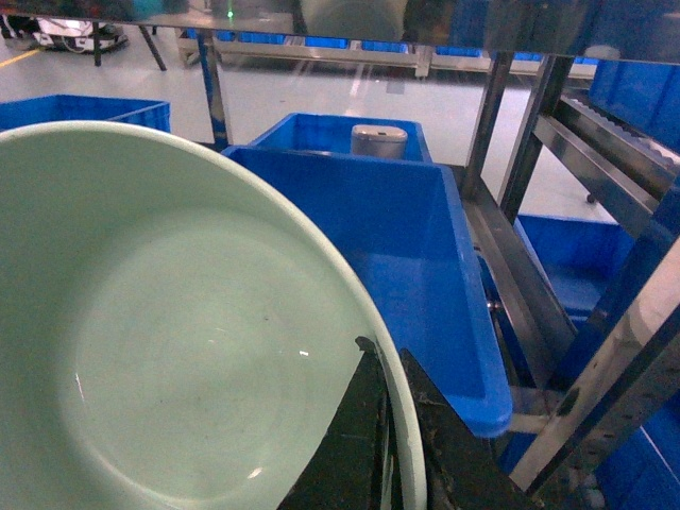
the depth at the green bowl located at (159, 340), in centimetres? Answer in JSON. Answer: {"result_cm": 11.7}
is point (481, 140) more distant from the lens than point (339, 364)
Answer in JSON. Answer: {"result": true}
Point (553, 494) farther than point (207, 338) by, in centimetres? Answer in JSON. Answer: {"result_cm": 58.4}
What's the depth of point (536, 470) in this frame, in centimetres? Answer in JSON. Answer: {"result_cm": 58.5}
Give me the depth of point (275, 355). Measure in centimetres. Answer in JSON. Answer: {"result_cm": 11.2}
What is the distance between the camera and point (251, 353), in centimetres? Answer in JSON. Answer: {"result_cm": 11.4}
